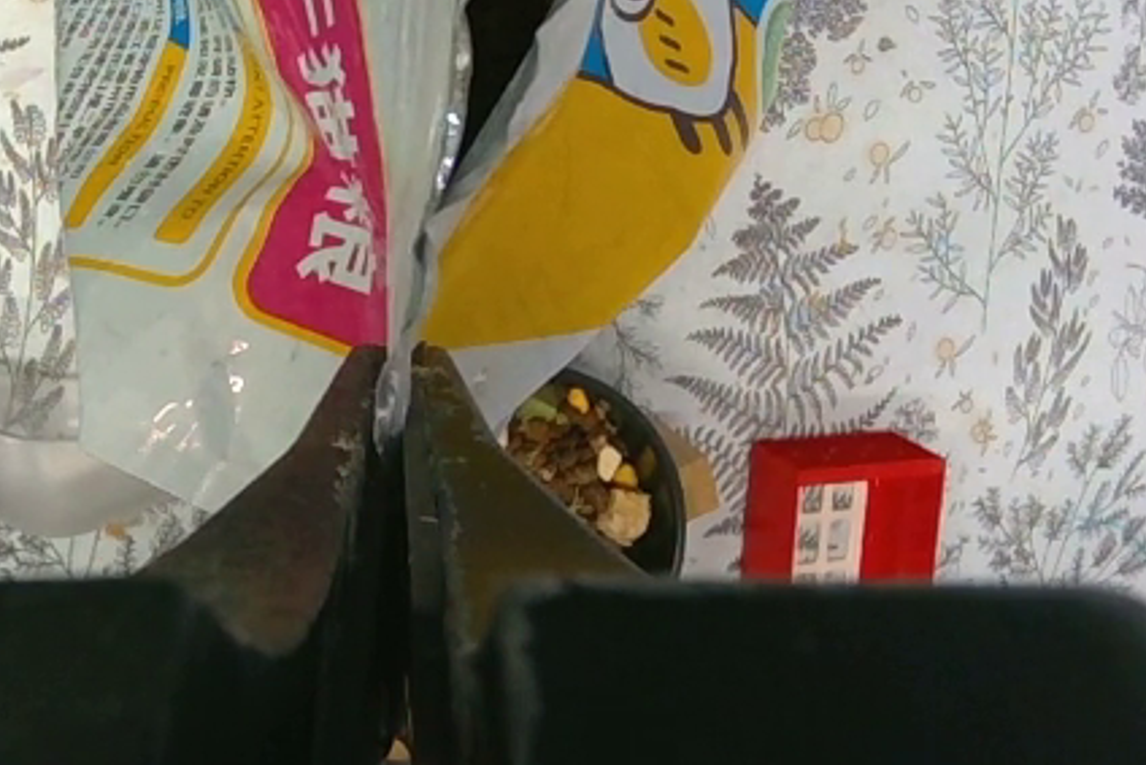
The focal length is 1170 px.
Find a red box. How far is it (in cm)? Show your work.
Location: (844, 493)
Edge pixels: (747, 506), (941, 506)
Size in the image = 941 - 747 = 194 px
Real size ~ 7.3 cm
Distance = focal length * real size / size in the image = 1170 * 7.3 / 194 = 44.0 cm
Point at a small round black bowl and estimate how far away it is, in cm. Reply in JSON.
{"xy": [636, 433], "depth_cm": 39.3}
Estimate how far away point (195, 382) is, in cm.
17.2
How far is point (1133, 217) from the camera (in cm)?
48.2
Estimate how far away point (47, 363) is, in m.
0.379
